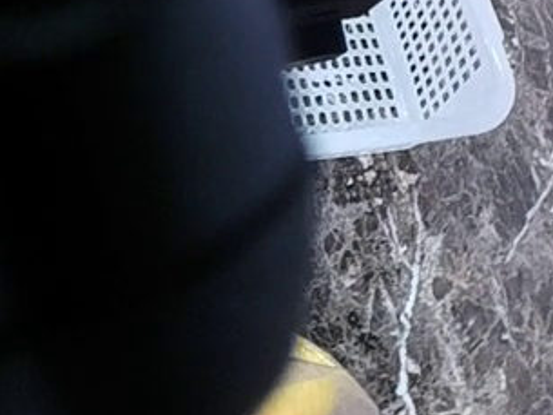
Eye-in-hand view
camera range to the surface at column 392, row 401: 41 cm
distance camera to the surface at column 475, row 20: 39 cm
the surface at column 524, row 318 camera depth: 43 cm
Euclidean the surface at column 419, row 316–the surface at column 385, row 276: 4 cm
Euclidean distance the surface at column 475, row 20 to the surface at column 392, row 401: 26 cm
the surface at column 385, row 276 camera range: 43 cm
